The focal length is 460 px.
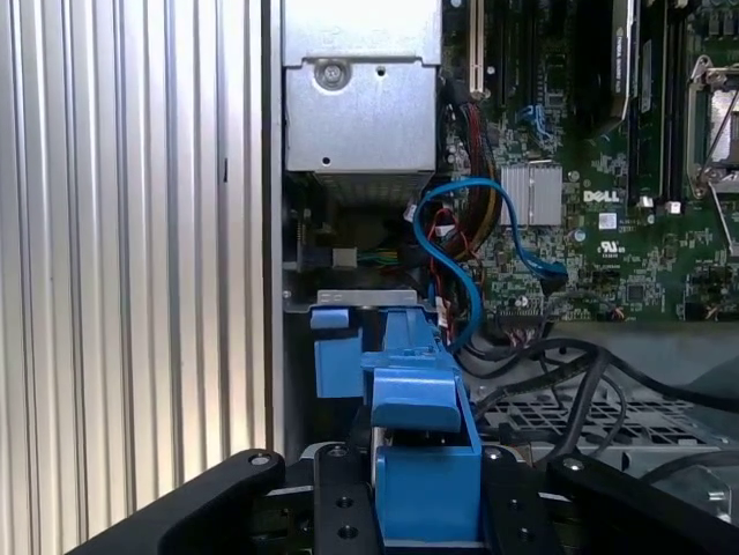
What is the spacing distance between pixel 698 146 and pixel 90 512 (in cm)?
54.5

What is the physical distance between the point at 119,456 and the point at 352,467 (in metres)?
0.33

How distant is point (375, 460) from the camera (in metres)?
0.10

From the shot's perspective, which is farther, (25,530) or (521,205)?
(25,530)

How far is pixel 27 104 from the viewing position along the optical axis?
0.35m

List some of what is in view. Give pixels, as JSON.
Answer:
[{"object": "looping blue cable", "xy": [471, 182]}]

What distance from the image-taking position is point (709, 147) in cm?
33.2

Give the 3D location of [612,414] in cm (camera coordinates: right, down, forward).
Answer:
(17.0, 9.1, 31.6)

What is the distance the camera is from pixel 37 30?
13.77 inches

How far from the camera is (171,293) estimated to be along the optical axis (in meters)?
0.36

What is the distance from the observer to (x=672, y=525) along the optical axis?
0.279 feet

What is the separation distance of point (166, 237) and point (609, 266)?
0.34 metres

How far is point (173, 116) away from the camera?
13.88 inches

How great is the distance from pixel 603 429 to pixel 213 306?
0.29 m

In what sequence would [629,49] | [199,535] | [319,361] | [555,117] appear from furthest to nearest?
[555,117] > [629,49] > [319,361] > [199,535]

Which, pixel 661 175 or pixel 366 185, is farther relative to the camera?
pixel 661 175

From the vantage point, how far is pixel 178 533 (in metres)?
0.08

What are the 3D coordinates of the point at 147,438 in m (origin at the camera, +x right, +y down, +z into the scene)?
(-0.176, 0.123, 0.360)
